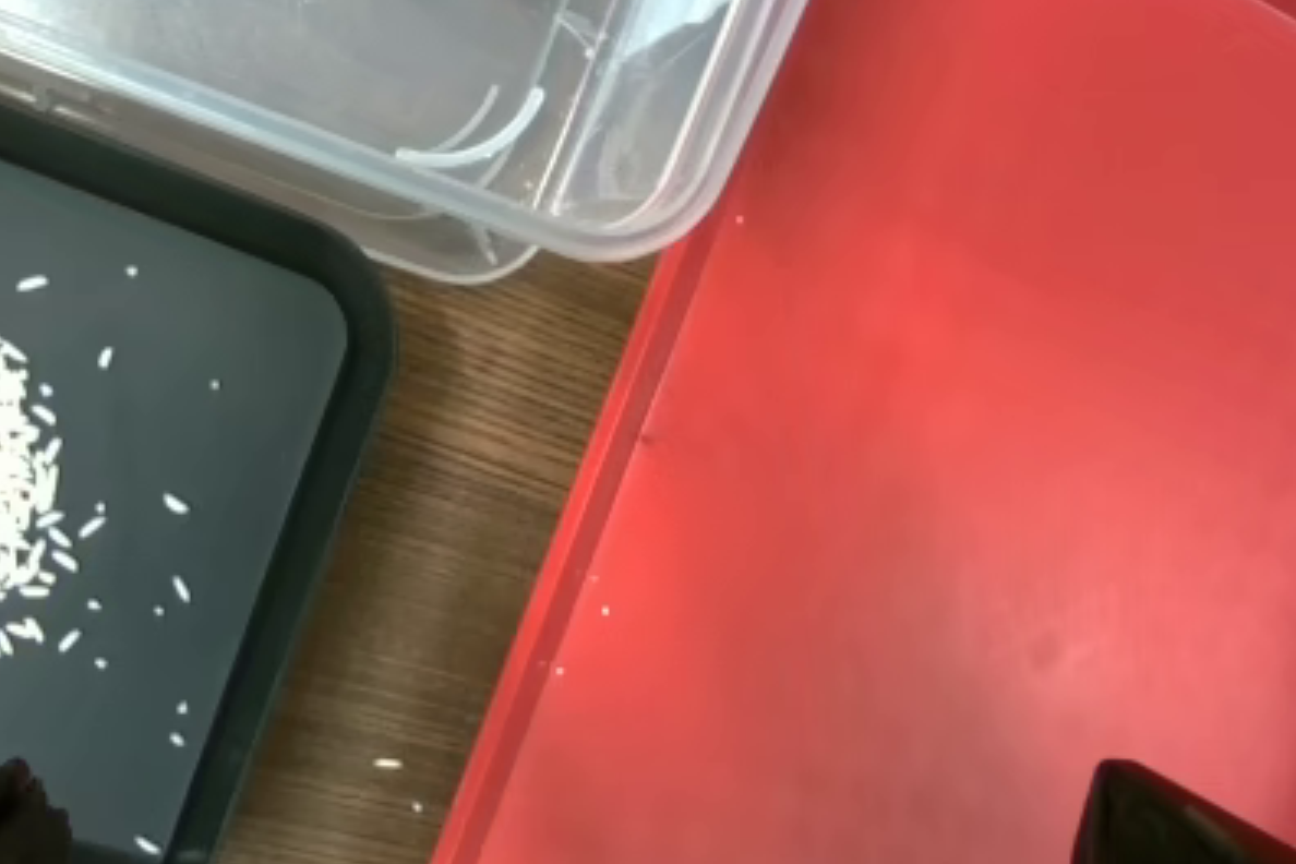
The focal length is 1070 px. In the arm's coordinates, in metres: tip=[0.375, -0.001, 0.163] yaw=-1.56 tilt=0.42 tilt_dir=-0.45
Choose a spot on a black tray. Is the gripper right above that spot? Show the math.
Black tray: pixel (253, 306)
Spot straight below the gripper: (432, 517)
Offset right in the image ≈ -0.042 m
Offset up in the image ≈ 0.051 m
Image right, in the arm's axes = (cos(yaw), sin(yaw)) = (cos(-1.56), sin(-1.56)) = (0.011, -1.000)
Image up, in the arm's axes = (-sin(yaw), cos(yaw)) = (1.000, 0.011)
Move = offset right × image right + offset up × image up = -0.042 × (0.011, -1.000) + 0.051 × (1.000, 0.011) = (0.051, 0.043) m
Target = tip + move = (0.375, -0.001) + (0.051, 0.043) = (0.426, 0.042) m
Distance to move = √(0.051² + 0.043²) = 0.067 m
Lined up (within 0.02 m)? 0.067 ≥ 0.02, so no
